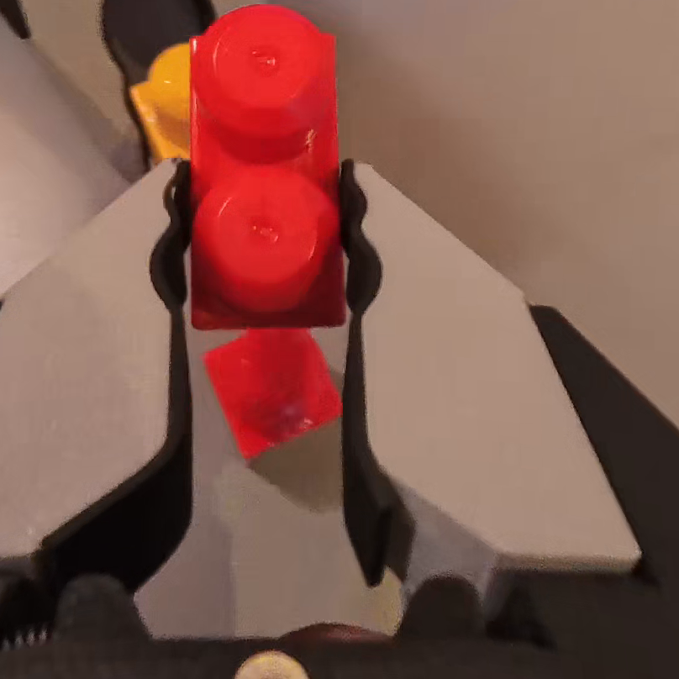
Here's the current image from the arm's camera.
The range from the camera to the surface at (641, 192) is 26.7 centimeters.
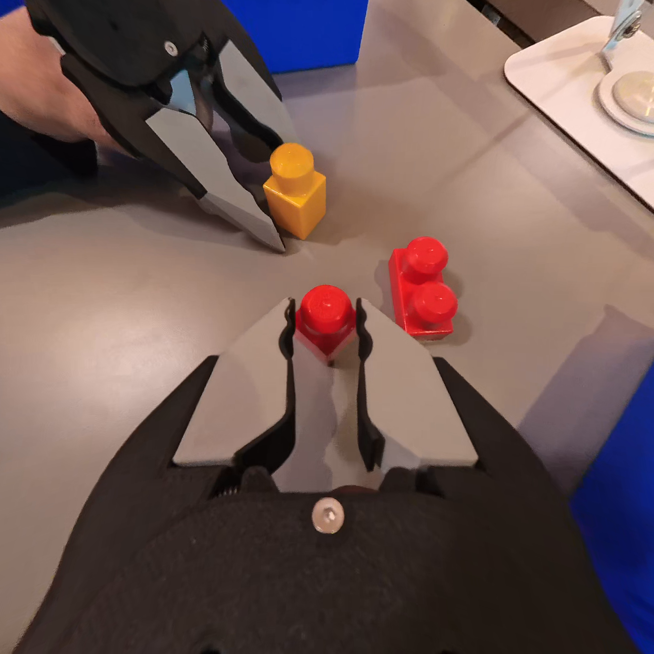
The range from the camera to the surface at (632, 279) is 20.9 centimeters.
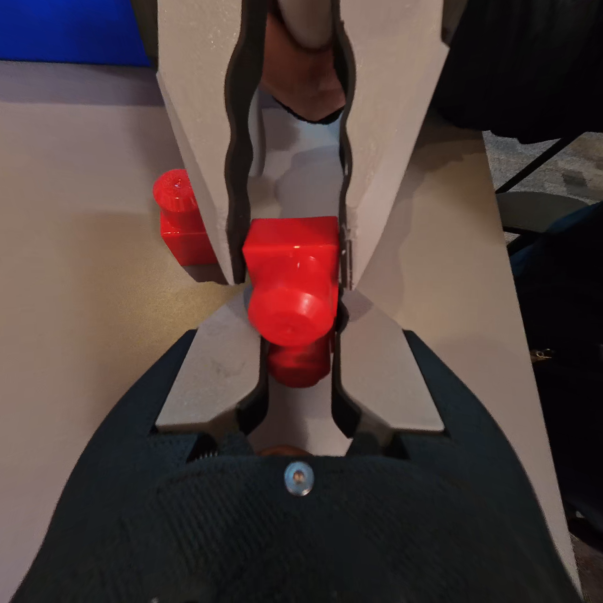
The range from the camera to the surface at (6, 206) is 16.4 centimeters.
